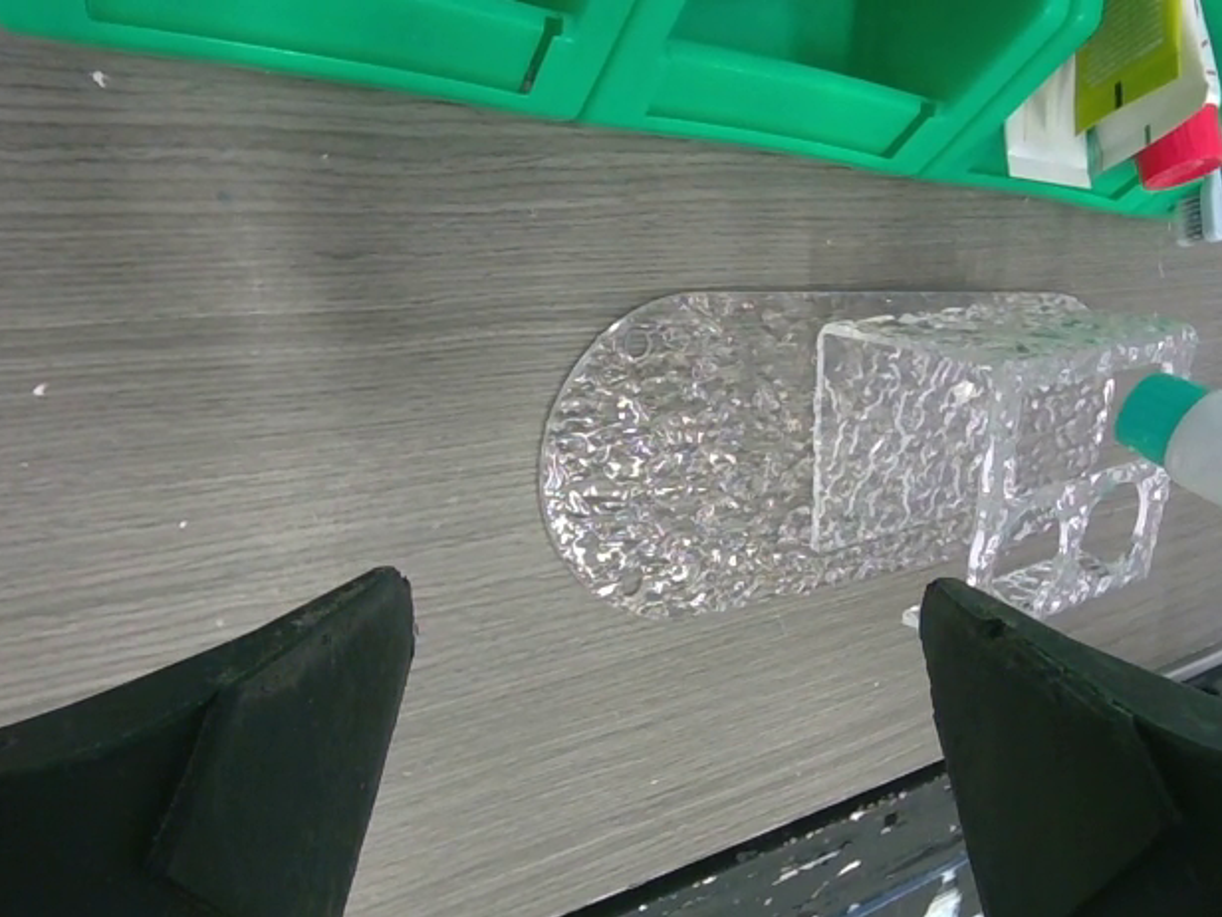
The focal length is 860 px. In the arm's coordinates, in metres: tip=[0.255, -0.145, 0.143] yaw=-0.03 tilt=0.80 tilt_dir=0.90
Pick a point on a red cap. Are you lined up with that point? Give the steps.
Red cap: at (1183, 157)
Where the gripper would land if lowered straight down: (442, 447)
Error right in the image ≈ 0.236 m
Error up in the image ≈ 0.086 m
Image right, in the arm's axes = (cos(yaw), sin(yaw)) = (cos(-0.03), sin(-0.03)) = (1.000, -0.030)
Image up, in the arm's axes = (-sin(yaw), cos(yaw)) = (0.030, 1.000)
Move = error right · image right + error up · image up = 0.236 · (1.000, -0.030) + 0.086 · (0.030, 1.000) = (0.239, 0.079) m
New position = tip + move = (0.255, -0.145) + (0.239, 0.079) = (0.494, -0.066) m
Distance to move = √(0.239² + 0.079²) = 0.252 m
Lined up (within 0.02 m)? 0.252 ≥ 0.02, so no
